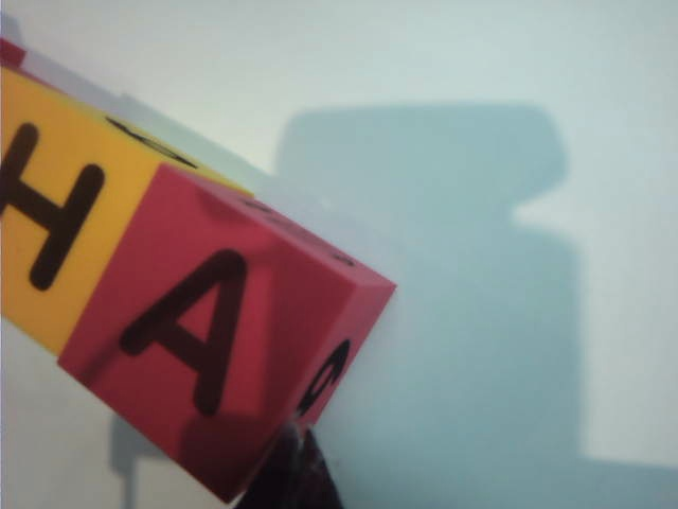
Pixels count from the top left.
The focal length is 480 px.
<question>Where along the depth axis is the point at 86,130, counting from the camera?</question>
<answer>The camera is 0.101 meters from the point at 86,130.</answer>
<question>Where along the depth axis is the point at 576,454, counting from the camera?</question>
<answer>The camera is 0.131 meters from the point at 576,454.</answer>
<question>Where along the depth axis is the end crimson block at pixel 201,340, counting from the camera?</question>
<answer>The camera is 0.093 meters from the end crimson block at pixel 201,340.</answer>
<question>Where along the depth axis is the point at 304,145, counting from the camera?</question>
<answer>The camera is 0.144 meters from the point at 304,145.</answer>
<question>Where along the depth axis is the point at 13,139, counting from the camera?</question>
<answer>The camera is 0.104 meters from the point at 13,139.</answer>
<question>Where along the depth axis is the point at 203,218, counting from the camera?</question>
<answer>The camera is 0.093 meters from the point at 203,218.</answer>
